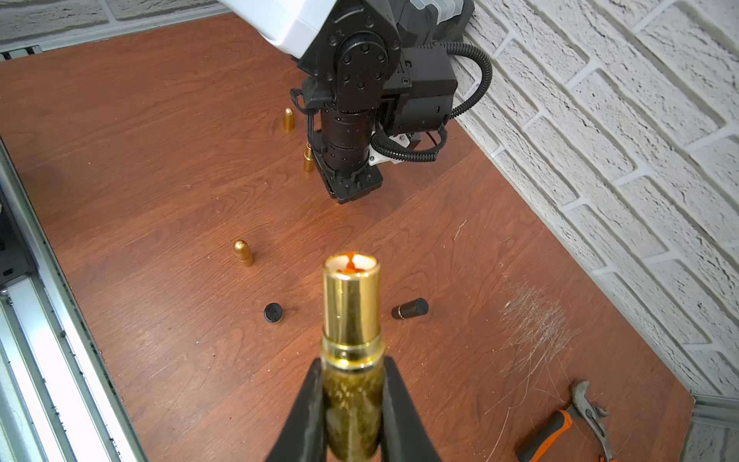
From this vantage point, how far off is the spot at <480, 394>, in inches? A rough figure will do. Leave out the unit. 15
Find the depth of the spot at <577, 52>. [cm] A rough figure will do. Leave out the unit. 41
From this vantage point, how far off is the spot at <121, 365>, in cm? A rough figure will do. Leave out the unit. 30
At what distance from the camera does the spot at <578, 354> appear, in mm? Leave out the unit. 453
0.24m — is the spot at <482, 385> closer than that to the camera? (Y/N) N
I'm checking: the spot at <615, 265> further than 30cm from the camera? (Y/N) Y
